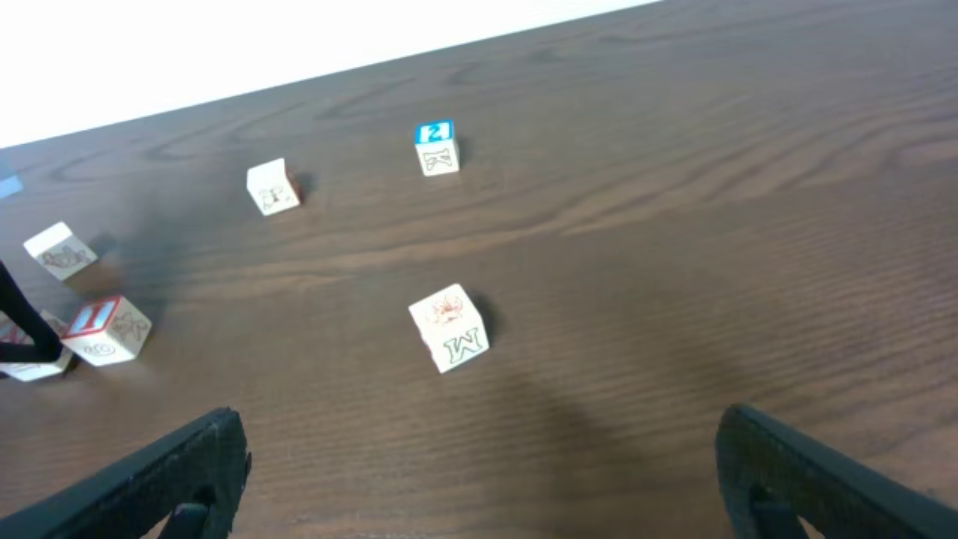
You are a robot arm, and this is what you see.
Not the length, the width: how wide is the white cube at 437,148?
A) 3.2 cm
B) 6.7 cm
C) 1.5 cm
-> A
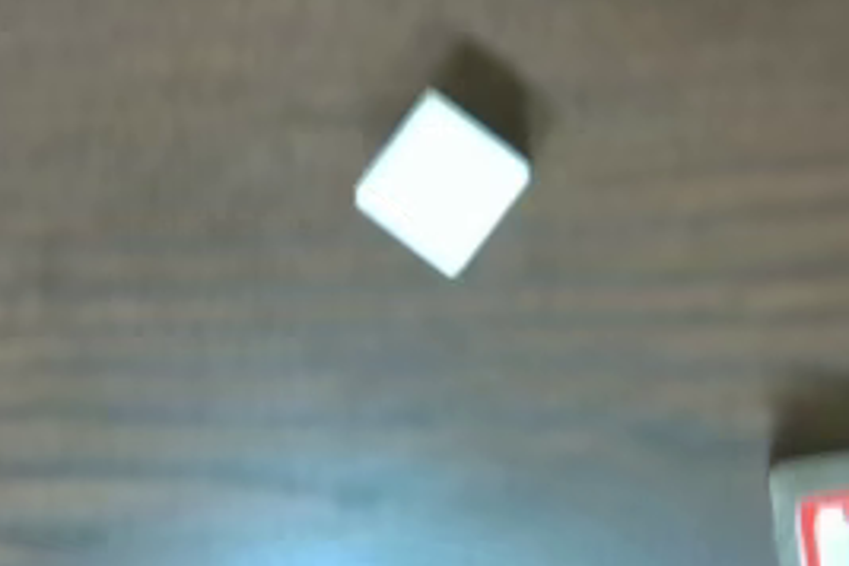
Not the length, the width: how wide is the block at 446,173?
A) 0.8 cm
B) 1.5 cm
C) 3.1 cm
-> C
